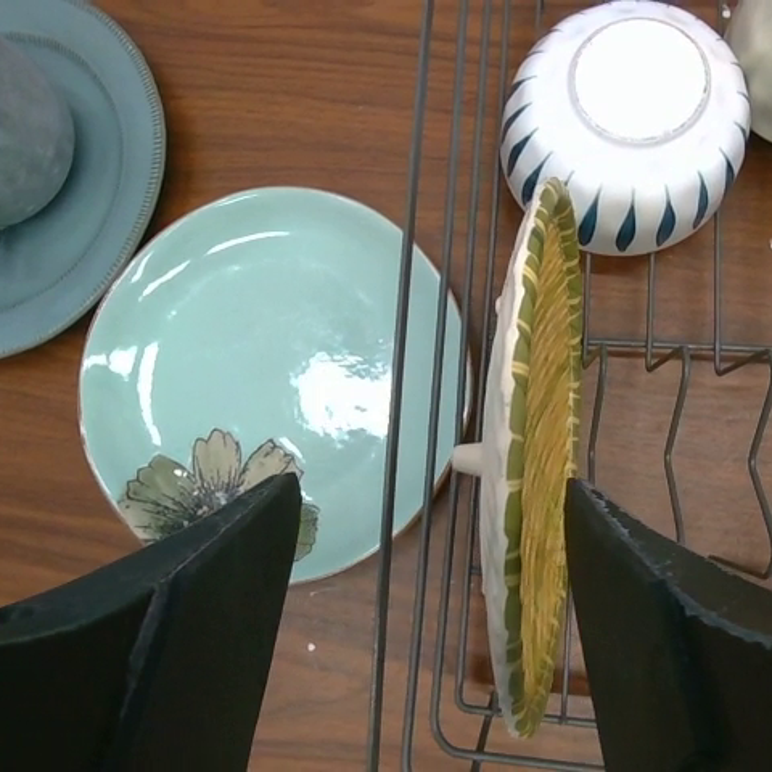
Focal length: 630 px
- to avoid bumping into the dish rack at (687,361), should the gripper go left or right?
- Left
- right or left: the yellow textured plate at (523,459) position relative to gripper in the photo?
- Right
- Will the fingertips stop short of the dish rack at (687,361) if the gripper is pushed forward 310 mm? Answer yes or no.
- No
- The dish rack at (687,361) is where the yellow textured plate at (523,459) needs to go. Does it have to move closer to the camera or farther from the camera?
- Farther
